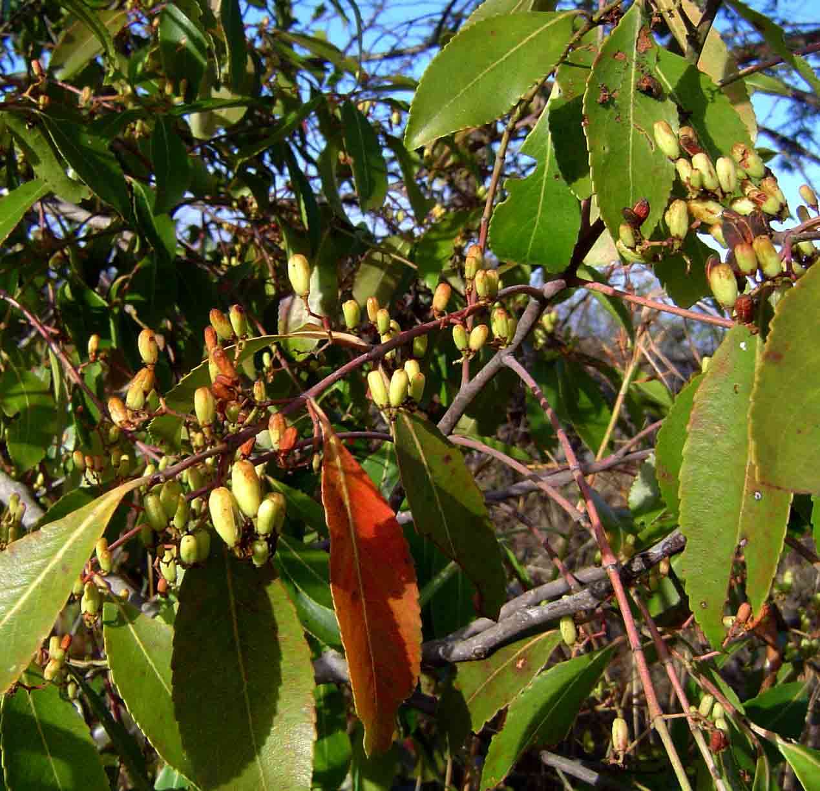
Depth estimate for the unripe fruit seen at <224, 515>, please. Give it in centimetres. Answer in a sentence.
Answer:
Looking through the camera, the unripe fruit seen at <224, 515> is about 24 cm away.
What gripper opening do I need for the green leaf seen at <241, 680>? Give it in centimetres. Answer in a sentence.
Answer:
Measured across, the green leaf seen at <241, 680> comes to 3 cm.
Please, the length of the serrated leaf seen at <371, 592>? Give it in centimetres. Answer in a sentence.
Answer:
A ruler laid along the serrated leaf seen at <371, 592> would read about 7 cm.
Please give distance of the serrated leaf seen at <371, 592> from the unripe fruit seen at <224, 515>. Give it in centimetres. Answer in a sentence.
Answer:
Taking depth into account, the serrated leaf seen at <371, 592> and the unripe fruit seen at <224, 515> are 3 cm apart.
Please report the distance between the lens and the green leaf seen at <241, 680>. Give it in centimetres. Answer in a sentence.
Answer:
In this image, the depth of the green leaf seen at <241, 680> is roughly 26 cm.
